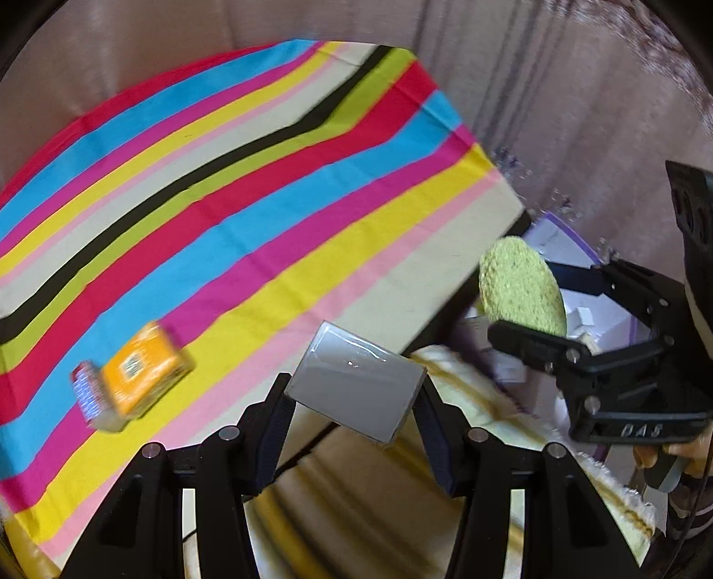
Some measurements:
**Question:** Camera distance of the grey box at [357, 385]? (in m)
**Answer:** 0.096

**Question:** So how far away from us is the orange packet at [145, 366] in this picture? (in m)
**Answer:** 0.167

**Question:** Is the striped table at [265, 183] more distant from the camera than 0.2 m? Return a boolean.
**Answer:** true

**Question:** How far away does the striped beige seat at [357, 514] sit from the point where this was shot? (in m)
**Answer:** 0.111

**Question:** The surface at [401, 409] — depth? (in m)
**Answer:** 0.093

**Question:** how much deeper in the frame is the surface at [497, 116] than the surface at [491, 249]
(in m)
**Answer:** 0.631

**Question:** Report the depth difference of the surface at [485, 251] with respect to the surface at [269, 444]. (in m)
**Answer:** 0.226

**Question:** Estimate the distance that separates the orange packet at [145, 366] and the striped table at [265, 183]. (in m)
**Answer:** 0.259

